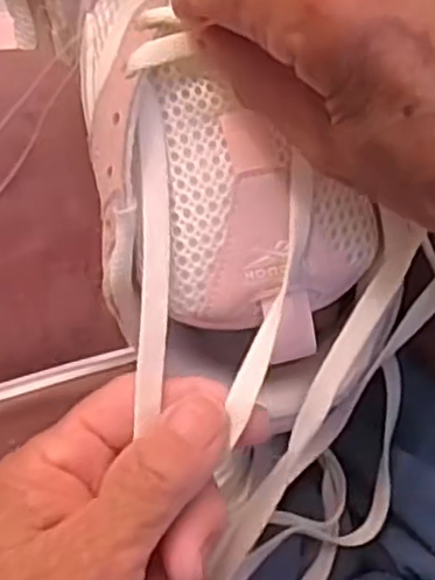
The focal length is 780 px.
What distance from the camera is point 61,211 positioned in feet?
0.892

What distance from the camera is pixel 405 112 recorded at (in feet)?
0.574

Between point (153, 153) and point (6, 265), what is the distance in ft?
0.220

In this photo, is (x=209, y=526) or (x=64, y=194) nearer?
(x=209, y=526)

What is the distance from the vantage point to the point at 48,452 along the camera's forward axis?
222mm

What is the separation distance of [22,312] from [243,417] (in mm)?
90

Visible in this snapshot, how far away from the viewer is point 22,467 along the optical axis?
0.219 metres

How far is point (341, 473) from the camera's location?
1.090ft

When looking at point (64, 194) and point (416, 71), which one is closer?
point (416, 71)

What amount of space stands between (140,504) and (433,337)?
0.473 feet

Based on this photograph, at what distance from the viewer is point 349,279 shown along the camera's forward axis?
25.5 centimetres

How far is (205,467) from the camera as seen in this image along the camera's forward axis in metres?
0.219

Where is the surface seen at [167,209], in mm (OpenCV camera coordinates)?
(-16, -25, 243)

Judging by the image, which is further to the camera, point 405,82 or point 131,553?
point 131,553

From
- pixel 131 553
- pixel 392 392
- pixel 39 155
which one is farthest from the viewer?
pixel 392 392

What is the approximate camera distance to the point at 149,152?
244mm

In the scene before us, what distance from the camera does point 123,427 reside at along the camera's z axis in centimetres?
23.0

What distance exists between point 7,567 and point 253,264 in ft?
0.358

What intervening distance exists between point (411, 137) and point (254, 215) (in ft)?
0.242

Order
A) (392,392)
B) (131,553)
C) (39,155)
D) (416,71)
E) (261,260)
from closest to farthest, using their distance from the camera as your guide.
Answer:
1. (416,71)
2. (131,553)
3. (261,260)
4. (39,155)
5. (392,392)

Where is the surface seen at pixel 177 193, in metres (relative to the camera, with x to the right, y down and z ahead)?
(-0.012, -0.031, 0.245)

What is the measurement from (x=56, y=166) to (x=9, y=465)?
0.104 m

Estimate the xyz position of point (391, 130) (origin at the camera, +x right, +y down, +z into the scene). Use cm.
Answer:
(4.0, -3.7, 17.7)
